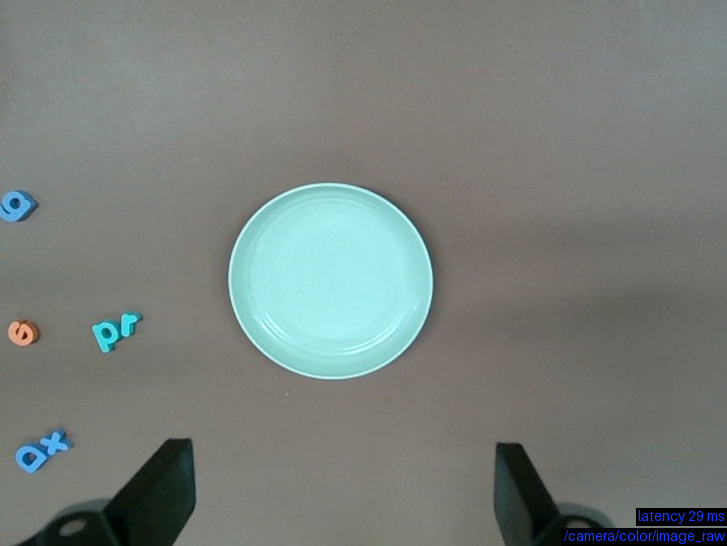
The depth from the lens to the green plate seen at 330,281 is 20.6 in.
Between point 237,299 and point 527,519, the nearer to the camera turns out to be point 527,519.
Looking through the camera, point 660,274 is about 20.2 in away.
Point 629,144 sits 19.0 in from the camera.
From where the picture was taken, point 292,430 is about 22.7 in away.
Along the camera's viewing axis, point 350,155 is 19.5 in out.
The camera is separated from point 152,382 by 22.3 in.
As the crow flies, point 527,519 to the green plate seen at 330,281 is 16.5 in.
